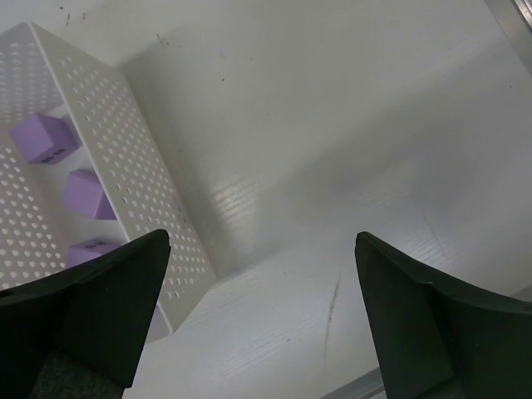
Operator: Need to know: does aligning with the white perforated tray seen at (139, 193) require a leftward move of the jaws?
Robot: Yes.
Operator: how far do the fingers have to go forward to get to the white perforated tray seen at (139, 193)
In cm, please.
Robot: 6.2 cm.
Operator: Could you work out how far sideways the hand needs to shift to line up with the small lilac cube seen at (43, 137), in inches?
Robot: Left 7.0 in.
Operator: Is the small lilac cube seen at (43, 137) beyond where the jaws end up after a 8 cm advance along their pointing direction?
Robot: Yes.
